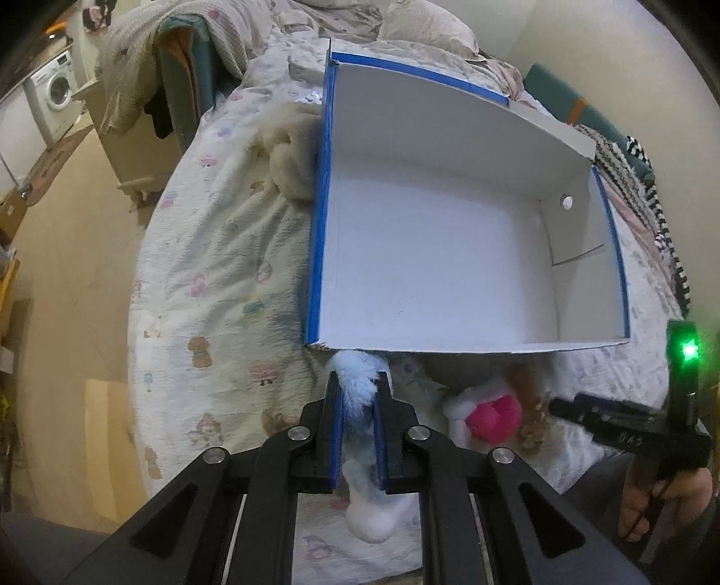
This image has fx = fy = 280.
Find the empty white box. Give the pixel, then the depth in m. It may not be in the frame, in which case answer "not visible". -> (432,252), 0.29 m
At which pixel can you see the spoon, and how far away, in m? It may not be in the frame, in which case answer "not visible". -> not visible
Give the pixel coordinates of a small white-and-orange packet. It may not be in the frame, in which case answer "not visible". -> not visible
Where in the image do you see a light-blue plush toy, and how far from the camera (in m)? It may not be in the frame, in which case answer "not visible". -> (356,383), 0.11 m
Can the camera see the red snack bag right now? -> no
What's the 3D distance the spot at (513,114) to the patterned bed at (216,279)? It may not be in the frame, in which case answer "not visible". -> 0.34 m
